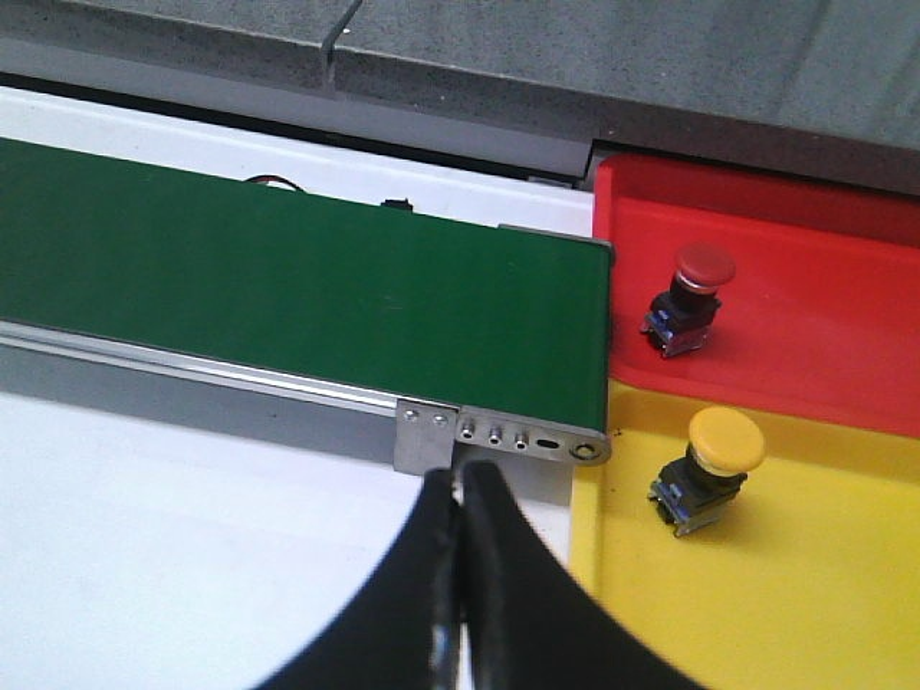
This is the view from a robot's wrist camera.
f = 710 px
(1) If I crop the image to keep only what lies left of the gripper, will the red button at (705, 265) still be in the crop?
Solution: no
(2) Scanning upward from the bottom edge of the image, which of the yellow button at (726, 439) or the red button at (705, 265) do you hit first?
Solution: the yellow button
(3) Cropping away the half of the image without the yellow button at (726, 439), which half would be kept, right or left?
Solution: right
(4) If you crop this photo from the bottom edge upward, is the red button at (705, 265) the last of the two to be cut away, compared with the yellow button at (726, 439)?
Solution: yes
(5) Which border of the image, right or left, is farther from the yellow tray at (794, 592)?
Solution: left
